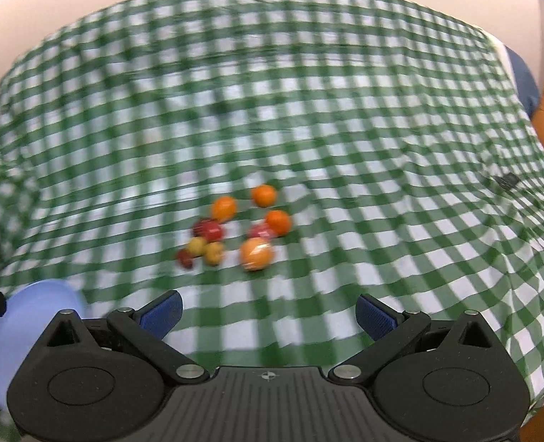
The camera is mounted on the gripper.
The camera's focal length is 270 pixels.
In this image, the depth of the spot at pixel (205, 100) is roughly 50 cm.
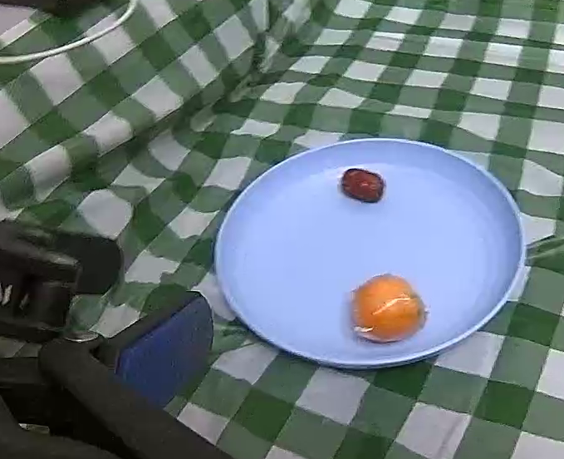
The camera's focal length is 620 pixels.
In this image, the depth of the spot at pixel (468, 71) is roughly 54 cm.
